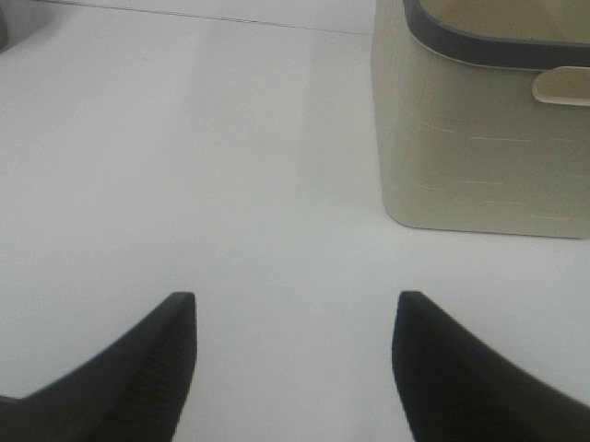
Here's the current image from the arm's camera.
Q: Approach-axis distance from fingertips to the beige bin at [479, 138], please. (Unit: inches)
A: about 9.5 in
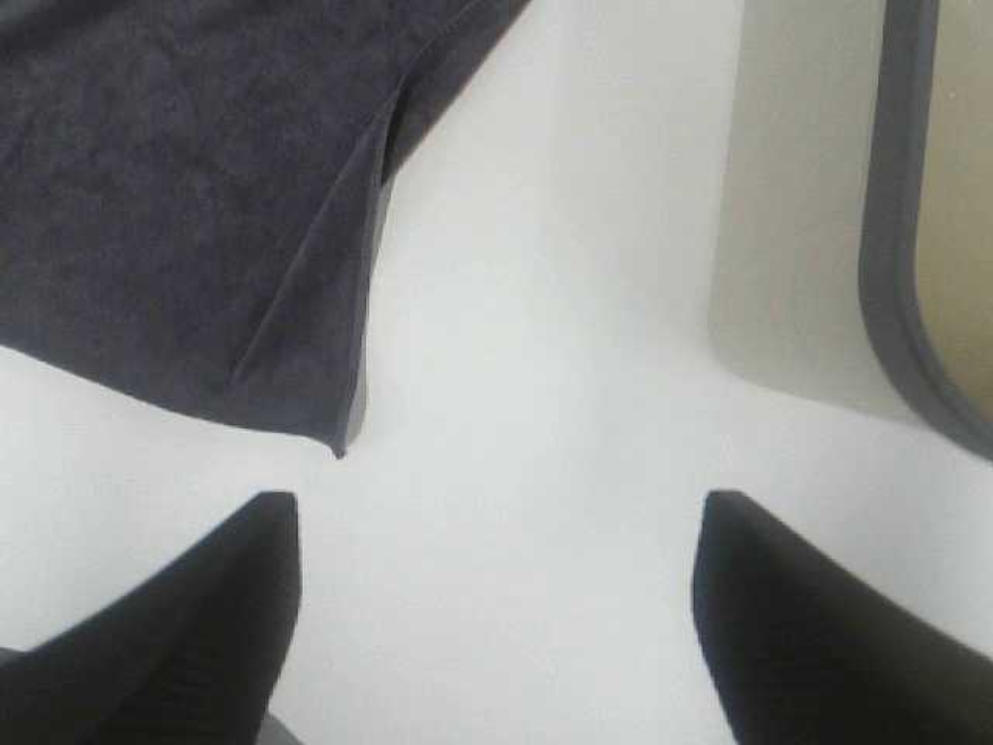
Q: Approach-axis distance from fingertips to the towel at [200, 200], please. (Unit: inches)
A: about 11.4 in
